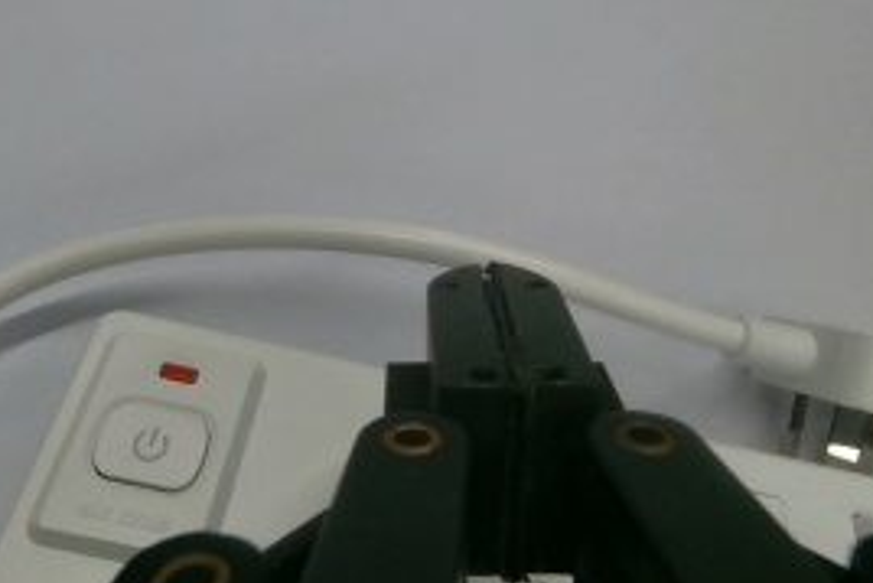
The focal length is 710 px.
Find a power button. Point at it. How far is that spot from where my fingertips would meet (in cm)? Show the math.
Where the fingertips would meet: pixel (474, 330), depth: about 11.4 cm
Power button: pixel (151, 438), depth: about 12.0 cm
Forward = object depth - fingertip depth = 12.0 - 11.4 = 0.6 cm
Right of the fingertips: about -5.4 cm
Down from the fingertips: about 1.9 cm
Total distance = sqrt(forward^2 + right^2 + down^2) = sqrt(0.6^2 + (-5.4)^2 + 1.9^2) = 5.8 cm
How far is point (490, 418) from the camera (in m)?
0.079
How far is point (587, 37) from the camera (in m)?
0.239
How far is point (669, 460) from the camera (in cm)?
6.9
